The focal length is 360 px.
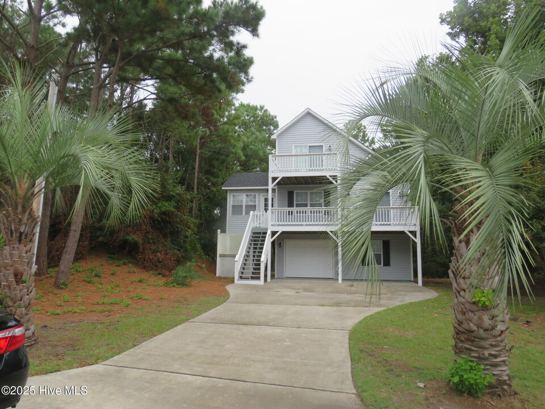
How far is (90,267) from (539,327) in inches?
541

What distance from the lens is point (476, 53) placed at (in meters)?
4.16

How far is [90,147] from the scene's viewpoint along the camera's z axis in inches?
202

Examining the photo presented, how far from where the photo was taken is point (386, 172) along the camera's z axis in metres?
3.87

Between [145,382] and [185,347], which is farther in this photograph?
[185,347]

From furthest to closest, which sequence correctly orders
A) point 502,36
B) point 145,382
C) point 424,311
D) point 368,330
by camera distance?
1. point 502,36
2. point 424,311
3. point 368,330
4. point 145,382

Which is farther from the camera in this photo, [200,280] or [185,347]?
[200,280]

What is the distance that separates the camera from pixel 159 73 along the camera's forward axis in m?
13.5

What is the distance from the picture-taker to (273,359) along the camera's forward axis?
5328mm

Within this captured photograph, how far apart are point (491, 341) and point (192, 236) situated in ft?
49.9

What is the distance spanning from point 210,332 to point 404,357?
136 inches

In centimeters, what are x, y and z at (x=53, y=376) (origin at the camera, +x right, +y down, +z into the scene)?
(-268, 210, 439)

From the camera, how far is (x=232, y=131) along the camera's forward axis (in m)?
23.7

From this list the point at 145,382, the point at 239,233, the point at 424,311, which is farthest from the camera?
the point at 239,233

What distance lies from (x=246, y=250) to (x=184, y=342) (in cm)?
978

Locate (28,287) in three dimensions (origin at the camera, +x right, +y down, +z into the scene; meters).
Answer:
(-3.70, 1.26, 5.42)

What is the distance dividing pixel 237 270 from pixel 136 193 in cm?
902

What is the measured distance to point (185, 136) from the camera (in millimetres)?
16797

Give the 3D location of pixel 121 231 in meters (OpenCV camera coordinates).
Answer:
(-6.35, 1.14, 15.09)

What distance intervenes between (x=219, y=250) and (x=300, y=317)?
10.3 meters

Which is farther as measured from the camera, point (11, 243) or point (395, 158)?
point (11, 243)

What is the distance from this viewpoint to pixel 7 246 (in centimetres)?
529

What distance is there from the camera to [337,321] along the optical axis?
791cm
